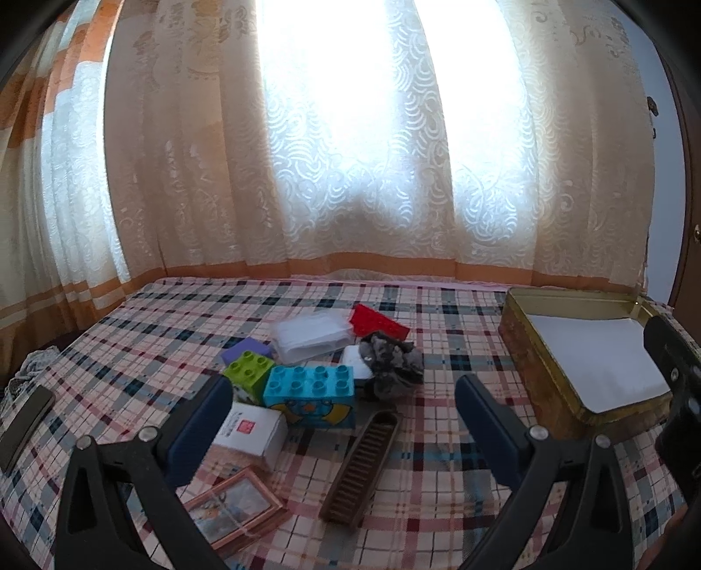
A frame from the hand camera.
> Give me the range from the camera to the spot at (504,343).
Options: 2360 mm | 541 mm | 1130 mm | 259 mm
259 mm
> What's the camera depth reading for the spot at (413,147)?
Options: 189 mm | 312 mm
312 mm
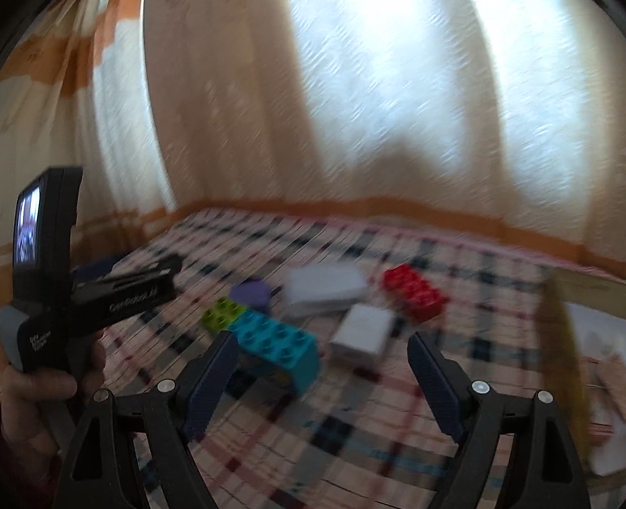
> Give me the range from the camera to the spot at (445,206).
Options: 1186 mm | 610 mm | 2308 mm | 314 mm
314 mm
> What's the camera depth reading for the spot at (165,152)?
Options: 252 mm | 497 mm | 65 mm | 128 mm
497 mm
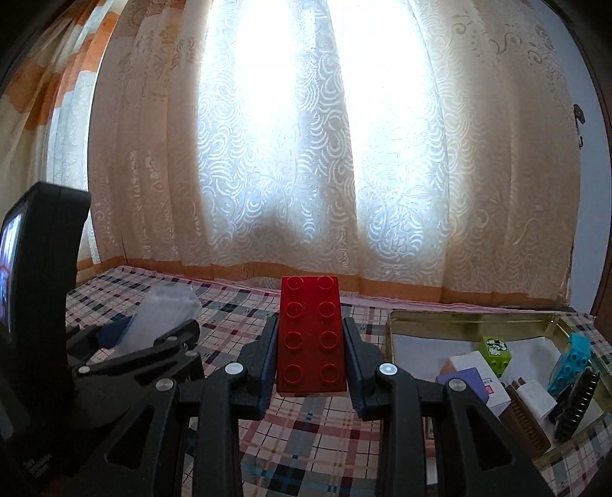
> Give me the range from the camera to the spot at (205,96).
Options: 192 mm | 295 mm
295 mm
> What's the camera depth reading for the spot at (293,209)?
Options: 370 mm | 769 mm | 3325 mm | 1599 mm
370 mm
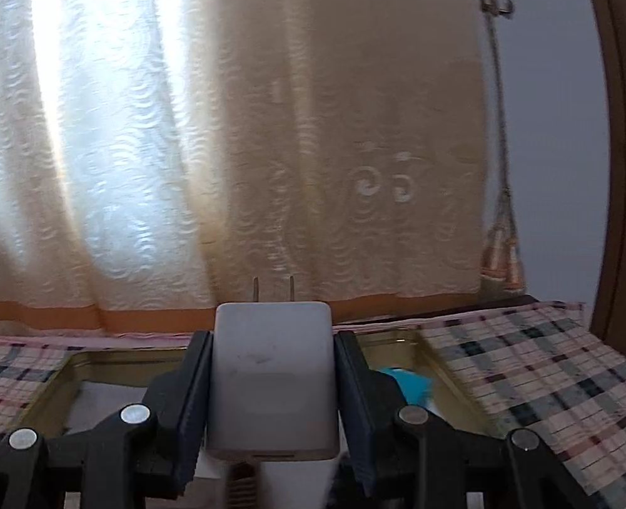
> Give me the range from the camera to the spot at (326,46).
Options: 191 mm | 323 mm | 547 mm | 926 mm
323 mm
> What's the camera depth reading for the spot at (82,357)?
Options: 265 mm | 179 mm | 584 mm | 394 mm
265 mm
